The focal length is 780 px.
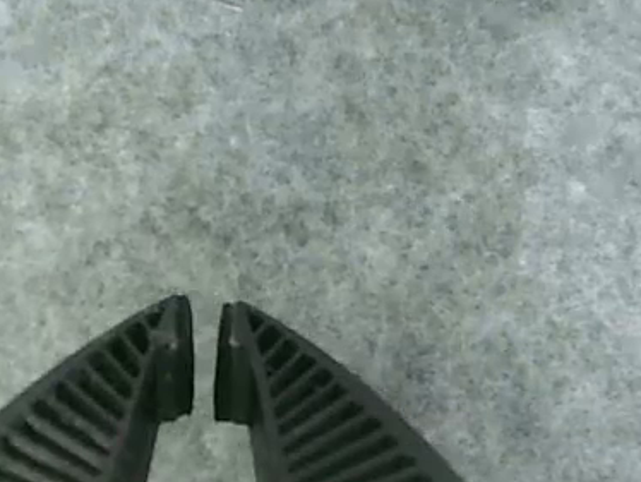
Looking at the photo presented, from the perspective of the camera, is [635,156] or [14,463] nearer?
[14,463]

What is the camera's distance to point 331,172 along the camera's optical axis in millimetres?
139

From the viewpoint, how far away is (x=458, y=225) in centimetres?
14.3

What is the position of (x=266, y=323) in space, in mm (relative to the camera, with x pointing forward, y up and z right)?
(117, -12, -8)

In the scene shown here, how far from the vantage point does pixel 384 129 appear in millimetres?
141

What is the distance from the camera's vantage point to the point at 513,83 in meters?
0.14

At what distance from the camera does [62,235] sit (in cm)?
13.1

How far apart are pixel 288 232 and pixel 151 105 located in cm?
3.3

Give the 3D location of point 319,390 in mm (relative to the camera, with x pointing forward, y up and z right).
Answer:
(104, -19, 0)

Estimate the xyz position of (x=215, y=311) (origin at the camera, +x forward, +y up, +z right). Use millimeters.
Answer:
(135, -12, -18)

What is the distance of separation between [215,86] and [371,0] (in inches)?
1.28

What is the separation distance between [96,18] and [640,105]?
0.327 ft

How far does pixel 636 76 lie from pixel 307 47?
0.06m

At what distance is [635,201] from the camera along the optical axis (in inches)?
5.82

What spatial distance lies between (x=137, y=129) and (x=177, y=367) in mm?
44

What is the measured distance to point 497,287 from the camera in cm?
14.3

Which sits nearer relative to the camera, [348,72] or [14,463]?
[14,463]

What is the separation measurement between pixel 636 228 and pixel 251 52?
0.08 meters

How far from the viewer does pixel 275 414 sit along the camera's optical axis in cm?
10.1

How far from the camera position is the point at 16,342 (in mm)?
130
